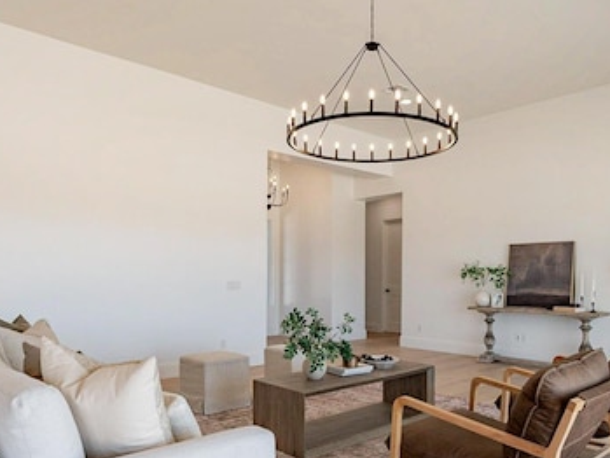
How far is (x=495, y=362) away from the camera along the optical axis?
248 inches

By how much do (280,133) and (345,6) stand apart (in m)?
2.69

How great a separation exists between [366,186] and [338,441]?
19.7 ft

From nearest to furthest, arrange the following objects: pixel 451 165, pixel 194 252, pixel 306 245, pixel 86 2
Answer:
pixel 86 2, pixel 194 252, pixel 451 165, pixel 306 245

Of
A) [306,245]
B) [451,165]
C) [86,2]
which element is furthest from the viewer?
[306,245]

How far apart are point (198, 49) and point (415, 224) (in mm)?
4241

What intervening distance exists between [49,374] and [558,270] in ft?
19.2

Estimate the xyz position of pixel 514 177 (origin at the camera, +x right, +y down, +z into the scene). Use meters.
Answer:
(2.87, -0.68, 6.63)

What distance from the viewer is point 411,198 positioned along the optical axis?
7.97m

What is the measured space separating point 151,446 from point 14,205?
12.7 ft

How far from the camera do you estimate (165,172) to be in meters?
5.73

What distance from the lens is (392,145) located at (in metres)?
8.32

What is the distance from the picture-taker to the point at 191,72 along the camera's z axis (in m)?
5.78

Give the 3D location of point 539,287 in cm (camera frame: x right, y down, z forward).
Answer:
(302, 76, 612)

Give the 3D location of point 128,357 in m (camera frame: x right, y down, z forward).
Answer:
(-1.86, 1.39, 5.30)

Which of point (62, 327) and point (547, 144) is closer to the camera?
point (62, 327)

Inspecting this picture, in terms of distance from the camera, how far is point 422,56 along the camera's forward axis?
506cm

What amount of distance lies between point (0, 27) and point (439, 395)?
17.2 ft

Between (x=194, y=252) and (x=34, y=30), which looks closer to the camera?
(x=34, y=30)

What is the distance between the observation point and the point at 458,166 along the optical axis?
7322 mm

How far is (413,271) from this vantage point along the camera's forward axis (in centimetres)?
783

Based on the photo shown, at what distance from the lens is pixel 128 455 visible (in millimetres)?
1562

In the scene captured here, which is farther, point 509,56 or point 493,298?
point 493,298
